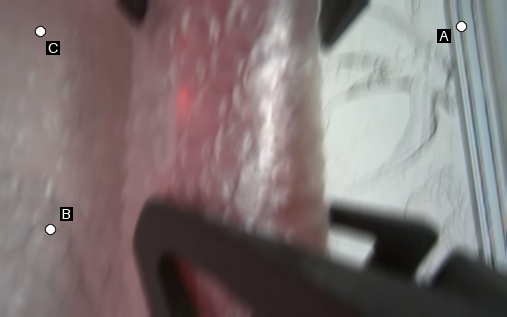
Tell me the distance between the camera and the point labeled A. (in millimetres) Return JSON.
{"value_mm": 249}
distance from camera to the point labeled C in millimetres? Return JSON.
{"value_mm": 93}
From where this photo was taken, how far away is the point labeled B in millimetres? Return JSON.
{"value_mm": 87}
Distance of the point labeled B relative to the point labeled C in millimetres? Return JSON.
{"value_mm": 73}
